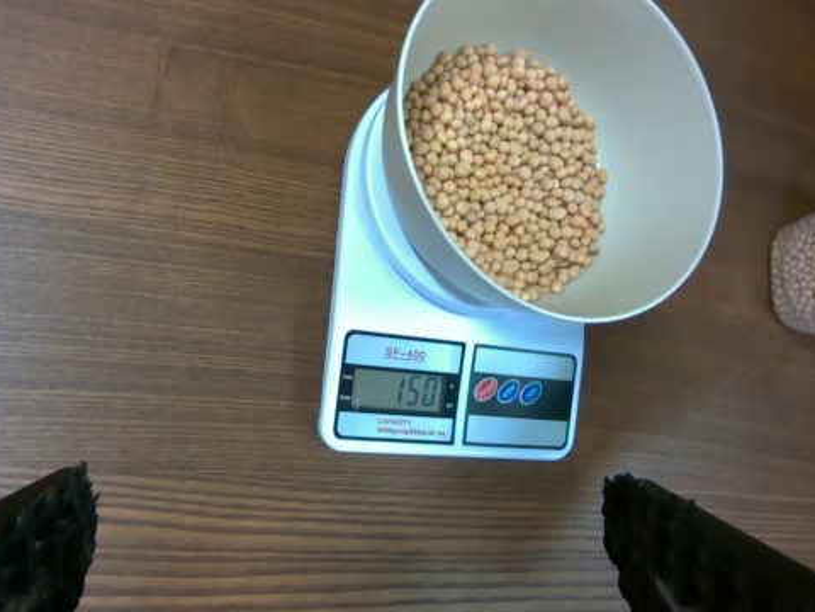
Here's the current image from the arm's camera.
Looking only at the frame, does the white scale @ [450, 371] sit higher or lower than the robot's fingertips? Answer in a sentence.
The white scale @ [450, 371] is higher in the frame.

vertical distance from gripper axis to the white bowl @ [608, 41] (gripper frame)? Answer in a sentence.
I'd say 2.8 in up.

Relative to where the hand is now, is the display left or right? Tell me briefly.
Easy: right.

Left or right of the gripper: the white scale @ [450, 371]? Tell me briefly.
Right, I think.

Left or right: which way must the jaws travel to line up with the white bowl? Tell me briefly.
Right, I think.

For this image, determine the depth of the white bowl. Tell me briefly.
About 10.9 in from the camera.

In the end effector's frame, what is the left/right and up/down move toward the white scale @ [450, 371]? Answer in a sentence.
Move 1.8 in right and 3.5 in down.

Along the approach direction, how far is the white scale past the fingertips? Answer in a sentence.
I'd say 7.1 in.

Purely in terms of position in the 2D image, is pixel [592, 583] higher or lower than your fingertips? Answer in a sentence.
Pixel [592, 583] is lower in the 2D image.

